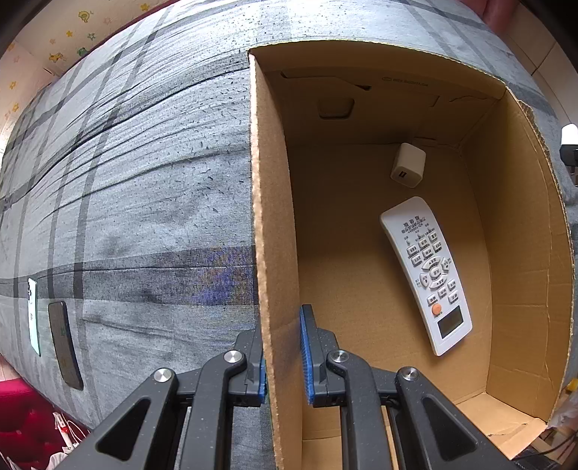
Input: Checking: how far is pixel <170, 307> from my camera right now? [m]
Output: The camera is 0.200 m from pixel <170, 307>.
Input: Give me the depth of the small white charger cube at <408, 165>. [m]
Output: It's roughly 0.173 m from the lens.
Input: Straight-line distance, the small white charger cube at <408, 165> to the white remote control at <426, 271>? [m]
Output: Around 0.090 m.
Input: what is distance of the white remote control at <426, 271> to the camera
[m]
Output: It's roughly 0.157 m from the lens.
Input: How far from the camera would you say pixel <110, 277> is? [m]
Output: I'd estimate 0.220 m.
